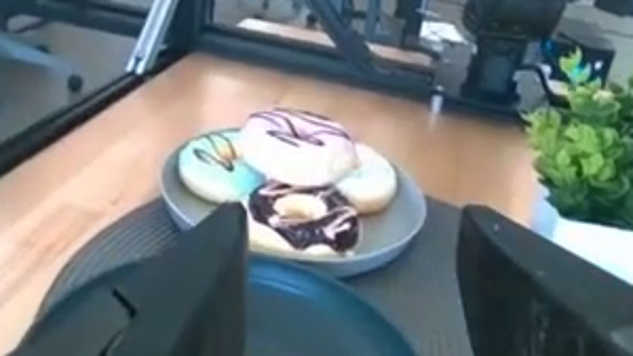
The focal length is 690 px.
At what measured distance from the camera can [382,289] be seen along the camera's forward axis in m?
0.446

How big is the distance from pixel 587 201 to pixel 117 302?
38.7cm

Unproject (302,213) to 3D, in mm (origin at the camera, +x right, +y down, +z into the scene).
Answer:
(-10, 23, 455)

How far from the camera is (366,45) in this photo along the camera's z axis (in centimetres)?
80.3

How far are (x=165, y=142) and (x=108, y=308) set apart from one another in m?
0.534

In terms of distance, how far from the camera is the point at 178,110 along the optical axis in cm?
65.8

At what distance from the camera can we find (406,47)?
0.873 meters

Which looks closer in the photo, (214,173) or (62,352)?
(62,352)

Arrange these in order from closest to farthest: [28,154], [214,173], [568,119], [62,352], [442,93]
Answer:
[62,352] < [568,119] < [214,173] < [28,154] < [442,93]

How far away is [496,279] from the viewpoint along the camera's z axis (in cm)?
9.4

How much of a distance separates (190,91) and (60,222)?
0.279 m

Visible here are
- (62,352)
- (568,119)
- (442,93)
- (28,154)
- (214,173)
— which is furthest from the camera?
(442,93)

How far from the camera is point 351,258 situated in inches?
16.91

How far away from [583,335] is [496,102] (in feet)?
2.348

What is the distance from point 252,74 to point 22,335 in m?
0.466

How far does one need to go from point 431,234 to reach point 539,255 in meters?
0.430

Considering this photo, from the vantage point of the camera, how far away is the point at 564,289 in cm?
8.1

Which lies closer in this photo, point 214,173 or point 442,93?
point 214,173

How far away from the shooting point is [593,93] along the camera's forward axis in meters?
0.409

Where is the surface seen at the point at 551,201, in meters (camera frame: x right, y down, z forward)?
(0.143, 0.014, 0.428)

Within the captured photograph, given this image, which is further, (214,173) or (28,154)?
(28,154)

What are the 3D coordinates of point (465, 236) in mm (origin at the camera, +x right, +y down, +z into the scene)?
(22, 9, 106)

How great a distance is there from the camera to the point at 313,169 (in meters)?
0.466
